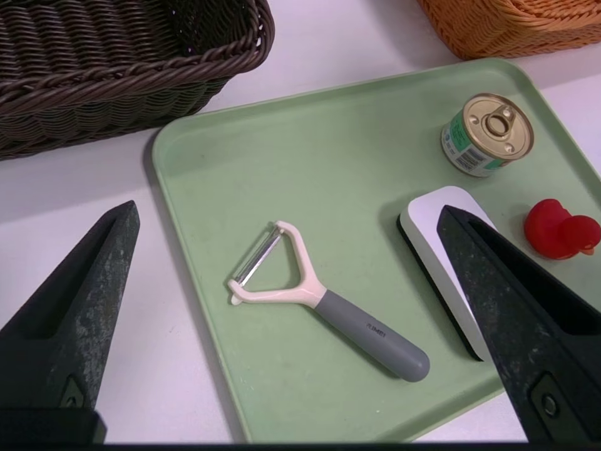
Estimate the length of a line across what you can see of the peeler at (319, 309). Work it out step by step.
True size: about 13.3 cm
Endpoints: (252, 256), (408, 381)
Size in the image = sqrt((408 - 252)^2 + (381 - 256)^2) = 200 px
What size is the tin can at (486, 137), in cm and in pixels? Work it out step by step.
True size: about 7.3 cm
Endpoints: (457, 167), (517, 107)
Size in the image = sqrt((517 - 457)^2 + (167 - 107)^2) = 85 px
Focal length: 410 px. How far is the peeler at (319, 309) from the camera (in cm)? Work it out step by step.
Distance = focal length * true size / size in the image = 410 * 13.3 / 200 = 27.3 cm
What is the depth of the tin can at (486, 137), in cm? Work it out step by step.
Distance = focal length * true size / size in the image = 410 * 7.3 / 85 = 35.2 cm
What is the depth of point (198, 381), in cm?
25.6
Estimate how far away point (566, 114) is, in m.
0.413
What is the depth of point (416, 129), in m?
0.365
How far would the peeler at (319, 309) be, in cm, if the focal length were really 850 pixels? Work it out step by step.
Distance = focal length * true size / size in the image = 850 * 13.3 / 200 = 56.5 cm
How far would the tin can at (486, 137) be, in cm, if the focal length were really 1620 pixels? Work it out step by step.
Distance = focal length * true size / size in the image = 1620 * 7.3 / 85 = 139.1 cm
